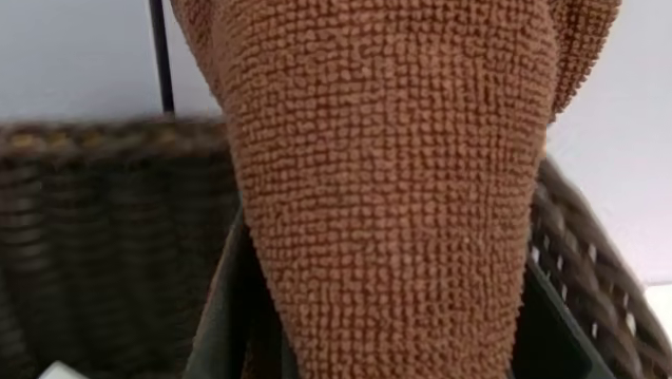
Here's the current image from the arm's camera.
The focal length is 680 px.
> Length of the straight line joining the dark basket at (57, 242) and point (468, 210)? Tell me briefly.
~18.3 cm
> Report the depth value at point (493, 237). Tell me briefly.
6.7 cm from the camera.
> Distance of point (603, 192) from the lens? Tell me briefly.
Roughly 26.8 cm.
> Any idea how far point (77, 99) is from point (122, 252)? Tell me briefly.
Roughly 5.3 cm in a straight line.
> How far away does the dark basket at (57, 242) sit from the point where this was shot? Tell me briefly.
Roughly 21.6 cm from the viewpoint.
> Need the closer of point (122, 252) and point (468, 210) to the camera. Tell me briefly.
Looks like point (468, 210).
